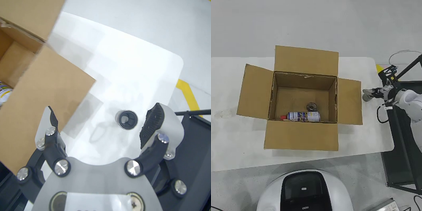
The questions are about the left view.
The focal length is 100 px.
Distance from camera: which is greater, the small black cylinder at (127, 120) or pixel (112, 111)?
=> I'd go with pixel (112, 111).
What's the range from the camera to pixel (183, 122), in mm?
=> Somewhere near 522 mm.
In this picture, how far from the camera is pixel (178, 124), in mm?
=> I'd say 81 mm.
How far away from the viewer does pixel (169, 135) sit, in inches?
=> That's 3.1 in.
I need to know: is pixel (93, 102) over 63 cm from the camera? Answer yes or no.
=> no
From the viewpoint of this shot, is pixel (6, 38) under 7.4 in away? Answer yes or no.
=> no
